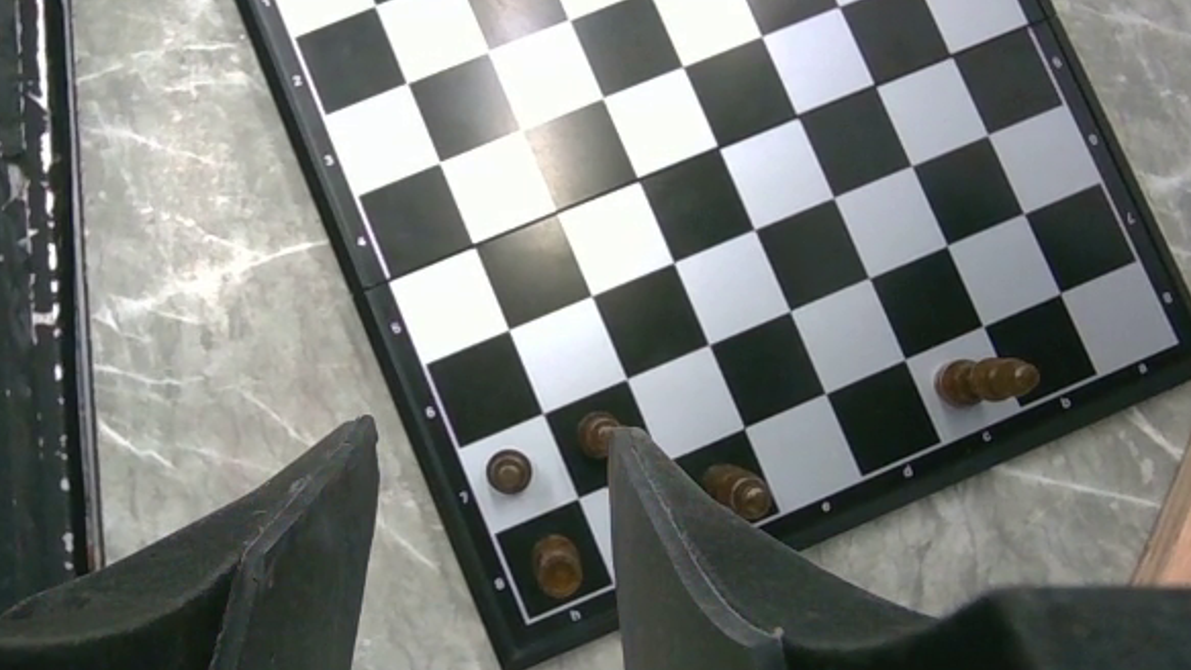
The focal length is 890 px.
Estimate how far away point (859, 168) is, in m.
0.320
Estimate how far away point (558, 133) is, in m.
0.318
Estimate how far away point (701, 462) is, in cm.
30.9
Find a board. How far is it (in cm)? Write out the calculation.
Position in the image: (720, 176)
Edge pixels: (360, 309), (1051, 13)
Apparent size = sqrt((1051 - 360)**2 + (309 - 13)**2) = 752 px
Actual size ~ 27.8 cm
Distance = focal length * actual size / apparent size = 890 * 27.8 / 752 = 32.9 cm
